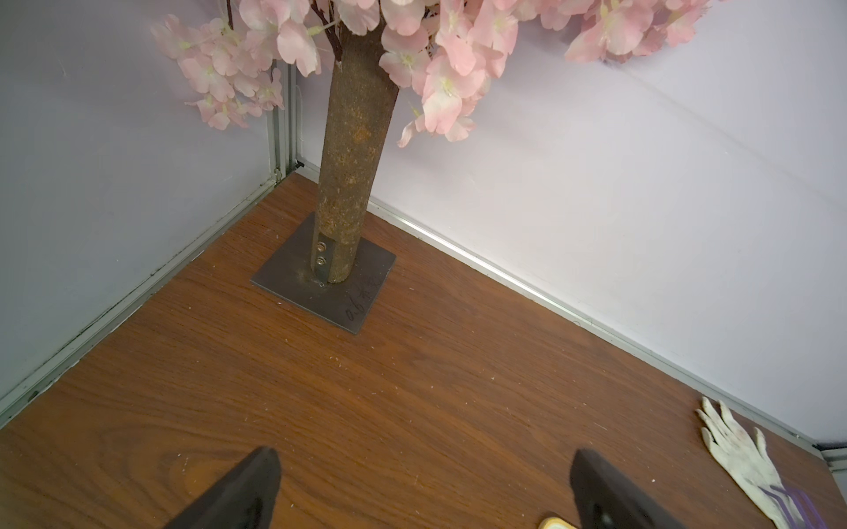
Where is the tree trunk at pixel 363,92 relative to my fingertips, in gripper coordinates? left 4.5 centimetres, up 10.7 centimetres, forward 19.0 centimetres
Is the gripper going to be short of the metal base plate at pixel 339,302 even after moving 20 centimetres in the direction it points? yes
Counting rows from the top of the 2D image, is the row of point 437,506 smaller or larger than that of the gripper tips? larger
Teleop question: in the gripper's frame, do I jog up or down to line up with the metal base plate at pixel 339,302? down
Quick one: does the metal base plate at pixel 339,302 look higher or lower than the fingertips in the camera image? higher
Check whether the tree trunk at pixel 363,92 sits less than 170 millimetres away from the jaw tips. no
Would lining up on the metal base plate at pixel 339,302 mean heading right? no
